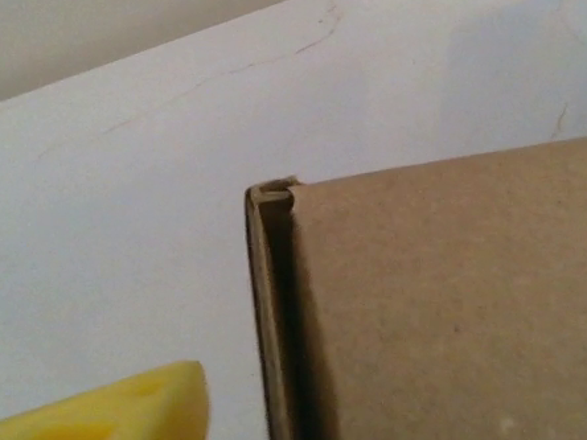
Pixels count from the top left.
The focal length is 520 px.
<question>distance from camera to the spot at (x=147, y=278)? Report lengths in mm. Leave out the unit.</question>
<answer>248</answer>
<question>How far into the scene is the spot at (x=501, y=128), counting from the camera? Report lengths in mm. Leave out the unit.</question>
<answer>294</answer>
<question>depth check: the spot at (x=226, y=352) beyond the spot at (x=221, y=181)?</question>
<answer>no</answer>
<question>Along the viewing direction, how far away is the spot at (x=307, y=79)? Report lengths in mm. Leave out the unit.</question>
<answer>336</answer>
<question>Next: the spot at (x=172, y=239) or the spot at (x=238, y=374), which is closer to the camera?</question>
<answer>spot at (x=238, y=374)</answer>
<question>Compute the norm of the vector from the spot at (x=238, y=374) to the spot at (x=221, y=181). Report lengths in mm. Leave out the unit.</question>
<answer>109</answer>
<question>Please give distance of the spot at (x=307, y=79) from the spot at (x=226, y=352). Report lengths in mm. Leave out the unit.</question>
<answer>190</answer>
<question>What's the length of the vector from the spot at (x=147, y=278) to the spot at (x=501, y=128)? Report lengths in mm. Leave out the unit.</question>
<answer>210</answer>
